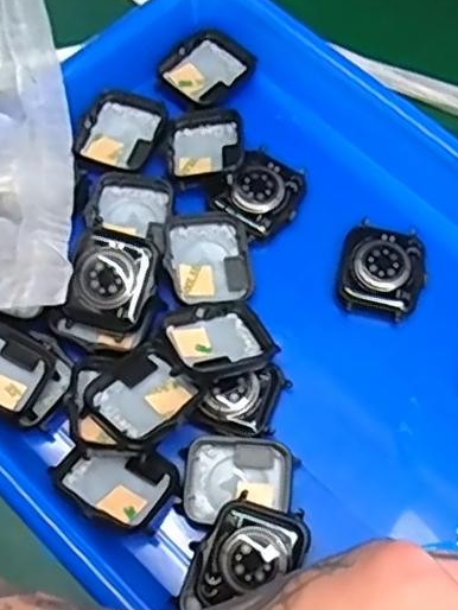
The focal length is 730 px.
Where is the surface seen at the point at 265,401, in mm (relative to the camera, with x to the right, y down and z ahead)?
(15, 42, 306)

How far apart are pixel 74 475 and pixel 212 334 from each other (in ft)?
0.27

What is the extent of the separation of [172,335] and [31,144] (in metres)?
0.10

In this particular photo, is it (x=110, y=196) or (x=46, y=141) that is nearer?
(x=46, y=141)

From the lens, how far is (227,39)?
0.40 metres

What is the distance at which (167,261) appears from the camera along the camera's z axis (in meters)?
0.33

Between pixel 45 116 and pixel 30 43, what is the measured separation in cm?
3.1

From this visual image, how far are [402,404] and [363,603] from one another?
150 millimetres

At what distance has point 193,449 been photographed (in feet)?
0.97

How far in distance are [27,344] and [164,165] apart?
0.355 feet

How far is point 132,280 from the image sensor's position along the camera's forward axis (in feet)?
1.04

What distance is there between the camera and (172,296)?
324 millimetres

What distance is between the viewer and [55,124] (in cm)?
31.8

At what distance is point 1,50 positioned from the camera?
0.33 meters

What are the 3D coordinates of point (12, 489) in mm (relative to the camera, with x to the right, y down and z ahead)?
(-86, 74, 286)

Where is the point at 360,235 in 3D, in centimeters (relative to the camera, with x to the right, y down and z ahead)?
(6.0, -3.0, 34.0)

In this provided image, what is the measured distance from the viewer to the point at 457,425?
1.017ft

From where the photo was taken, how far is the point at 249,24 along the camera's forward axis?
0.39 meters
